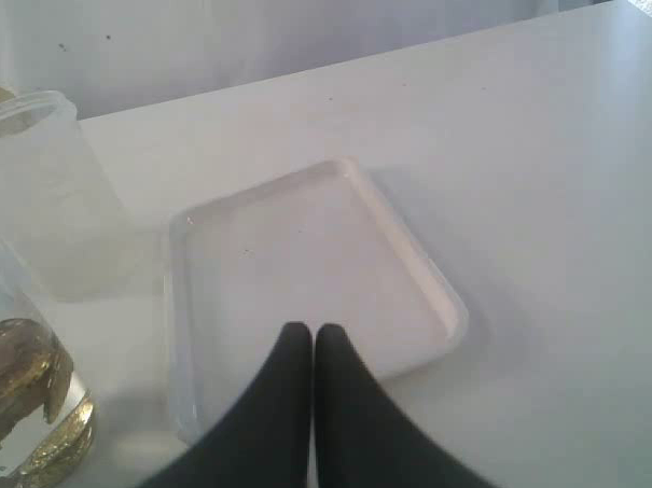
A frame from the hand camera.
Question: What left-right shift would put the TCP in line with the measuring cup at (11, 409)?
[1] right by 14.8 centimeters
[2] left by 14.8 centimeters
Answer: 2

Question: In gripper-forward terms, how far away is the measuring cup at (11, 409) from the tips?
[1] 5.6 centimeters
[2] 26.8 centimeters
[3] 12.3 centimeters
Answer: 3

